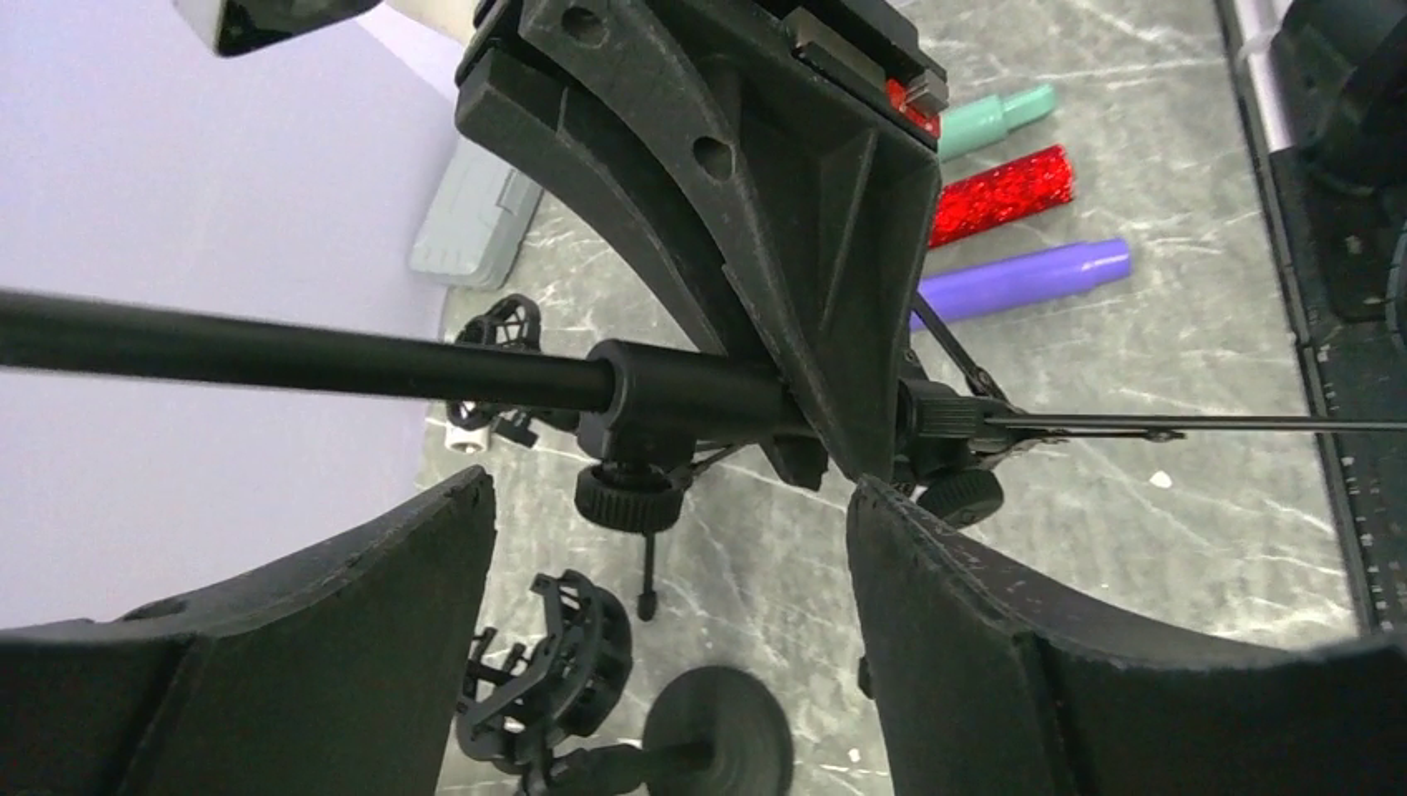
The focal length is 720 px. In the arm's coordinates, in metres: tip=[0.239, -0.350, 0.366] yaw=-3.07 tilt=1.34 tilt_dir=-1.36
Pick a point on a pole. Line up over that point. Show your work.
Pole: at (331, 360)
Where the gripper would land: (672, 486)
Offset right in the picture ≈ -0.018 m
Offset up in the picture ≈ 0.003 m
Picture right, in the arm's axes = (cos(yaw), sin(yaw)) = (cos(-3.07), sin(-3.07)) = (-0.997, -0.072)
Picture up, in the arm's axes = (-sin(yaw), cos(yaw)) = (0.072, -0.997)
Move = offset right × picture right + offset up × picture up = -0.018 × (-0.997, -0.072) + 0.003 × (0.072, -0.997) = (0.018, -0.002) m
Target = tip + move = (0.239, -0.350) + (0.018, -0.002) = (0.257, -0.352) m
Distance to move = √(0.018² + (-0.002)²) = 0.018 m
Lined up to begin with (within 0.02 m)? 0.018 < 0.02, so yes
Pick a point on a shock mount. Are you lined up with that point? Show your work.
Shock mount: at (548, 662)
Where the gripper would land: (672, 486)
Offset right in the picture ≈ -0.168 m
Offset up in the picture ≈ -0.021 m
Picture right, in the arm's axes = (cos(yaw), sin(yaw)) = (cos(-3.07), sin(-3.07)) = (-0.997, -0.072)
Picture up, in the arm's axes = (-sin(yaw), cos(yaw)) = (0.072, -0.997)
Move = offset right × picture right + offset up × picture up = -0.168 × (-0.997, -0.072) + (-0.021) × (0.072, -0.997) = (0.166, 0.033) m
Target = tip + move = (0.239, -0.350) + (0.166, 0.033) = (0.405, -0.317) m
Distance to move = √(0.166² + 0.033²) = 0.169 m
Lined up (within 0.02 m)? 0.169 ≥ 0.02, so no
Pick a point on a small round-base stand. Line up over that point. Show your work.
Small round-base stand: at (717, 732)
Where the gripper would land: (672, 486)
Offset right in the picture ≈ -0.168 m (measured parallel to the ground, though from here the point appears right of the landing spot)
Offset up in the picture ≈ -0.053 m
Picture right, in the arm's axes = (cos(yaw), sin(yaw)) = (cos(-3.07), sin(-3.07)) = (-0.997, -0.072)
Picture up, in the arm's axes = (-sin(yaw), cos(yaw)) = (0.072, -0.997)
Move = offset right × picture right + offset up × picture up = -0.168 × (-0.997, -0.072) + (-0.053) × (0.072, -0.997) = (0.164, 0.065) m
Target = tip + move = (0.239, -0.350) + (0.164, 0.065) = (0.403, -0.285) m
Distance to move = √(0.164² + 0.065²) = 0.176 m
Lined up to begin with (within 0.02 m)? 0.176 ≥ 0.02, so no
